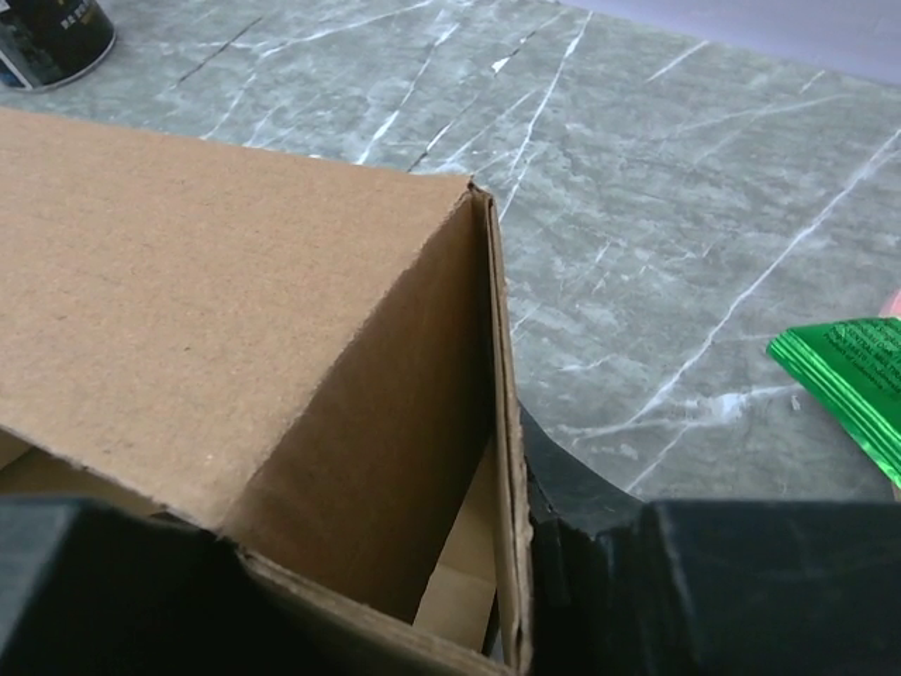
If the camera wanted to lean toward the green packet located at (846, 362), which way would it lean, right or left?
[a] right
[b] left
a
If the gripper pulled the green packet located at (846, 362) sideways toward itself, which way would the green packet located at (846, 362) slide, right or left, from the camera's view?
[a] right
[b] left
b
